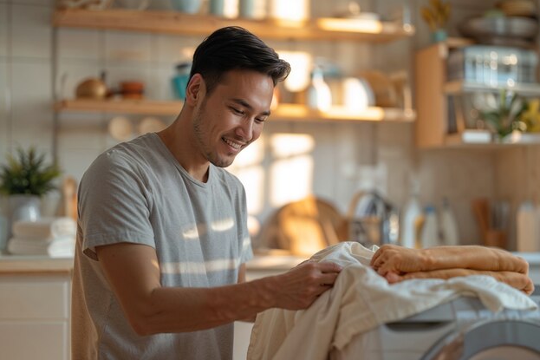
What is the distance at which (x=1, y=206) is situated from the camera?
12.0 feet

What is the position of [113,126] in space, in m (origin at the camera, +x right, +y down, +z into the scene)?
(-0.73, -0.25, 3.76)

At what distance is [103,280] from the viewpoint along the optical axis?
1.62 meters

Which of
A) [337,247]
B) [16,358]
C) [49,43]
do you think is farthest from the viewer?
[49,43]

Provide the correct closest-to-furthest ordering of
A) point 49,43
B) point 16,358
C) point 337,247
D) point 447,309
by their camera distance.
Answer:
point 447,309 → point 337,247 → point 16,358 → point 49,43

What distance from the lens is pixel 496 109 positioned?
12.9 feet

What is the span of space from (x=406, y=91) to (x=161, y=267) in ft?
8.16

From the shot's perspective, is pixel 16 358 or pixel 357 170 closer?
pixel 16 358

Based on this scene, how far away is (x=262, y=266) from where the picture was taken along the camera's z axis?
3309 mm

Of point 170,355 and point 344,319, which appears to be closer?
point 344,319

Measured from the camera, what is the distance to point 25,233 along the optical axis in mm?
3256

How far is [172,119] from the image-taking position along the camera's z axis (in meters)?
3.85

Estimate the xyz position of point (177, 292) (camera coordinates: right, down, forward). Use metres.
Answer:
(-0.16, 0.20, 1.39)

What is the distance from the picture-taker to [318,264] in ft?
4.58

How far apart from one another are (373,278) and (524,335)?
0.24 metres

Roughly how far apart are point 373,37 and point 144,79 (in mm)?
1147

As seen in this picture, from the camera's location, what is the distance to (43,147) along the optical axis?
12.2 feet

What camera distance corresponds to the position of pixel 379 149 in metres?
4.12

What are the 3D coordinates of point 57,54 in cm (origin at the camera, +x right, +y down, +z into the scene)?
(-99, -58, 374)

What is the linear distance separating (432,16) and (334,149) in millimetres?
835

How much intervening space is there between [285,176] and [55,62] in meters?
1.22

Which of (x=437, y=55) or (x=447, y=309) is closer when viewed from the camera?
(x=447, y=309)

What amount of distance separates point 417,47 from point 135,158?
284 centimetres
